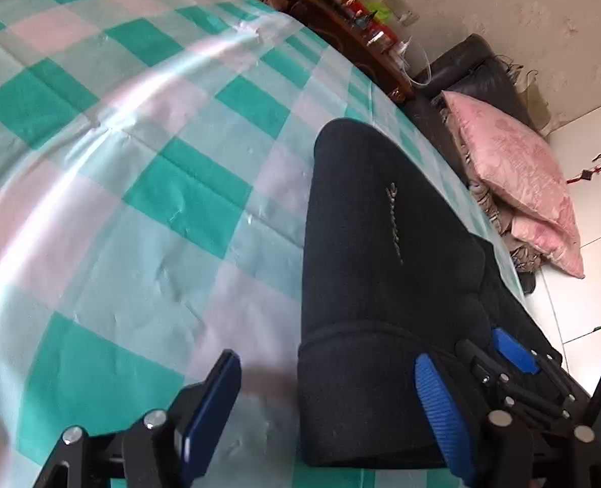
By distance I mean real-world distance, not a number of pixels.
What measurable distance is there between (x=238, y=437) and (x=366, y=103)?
1.411ft

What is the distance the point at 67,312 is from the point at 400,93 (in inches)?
46.40

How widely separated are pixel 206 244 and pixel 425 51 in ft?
4.966

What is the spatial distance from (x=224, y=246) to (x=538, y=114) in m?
1.578

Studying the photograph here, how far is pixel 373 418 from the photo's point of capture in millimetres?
99

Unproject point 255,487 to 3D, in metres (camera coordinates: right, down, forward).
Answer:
(-0.020, 0.093, 0.094)

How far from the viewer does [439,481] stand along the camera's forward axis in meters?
0.156

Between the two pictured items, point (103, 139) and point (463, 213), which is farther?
point (463, 213)

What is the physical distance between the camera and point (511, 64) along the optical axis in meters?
1.046

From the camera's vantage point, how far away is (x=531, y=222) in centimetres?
85.9

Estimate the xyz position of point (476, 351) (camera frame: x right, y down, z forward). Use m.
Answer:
(0.122, 0.073, 0.185)

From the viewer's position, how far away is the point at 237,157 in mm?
180

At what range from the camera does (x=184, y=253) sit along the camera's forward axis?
129 millimetres

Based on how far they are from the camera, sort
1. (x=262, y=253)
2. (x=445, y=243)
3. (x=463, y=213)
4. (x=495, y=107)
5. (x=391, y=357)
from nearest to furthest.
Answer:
1. (x=391, y=357)
2. (x=262, y=253)
3. (x=445, y=243)
4. (x=463, y=213)
5. (x=495, y=107)

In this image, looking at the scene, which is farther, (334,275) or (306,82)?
(306,82)

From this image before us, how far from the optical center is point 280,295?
0.496 ft

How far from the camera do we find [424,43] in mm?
1153

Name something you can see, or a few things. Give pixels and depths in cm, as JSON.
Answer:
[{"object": "green-and-white checked bedsheet", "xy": [128, 174], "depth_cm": 12.7}]
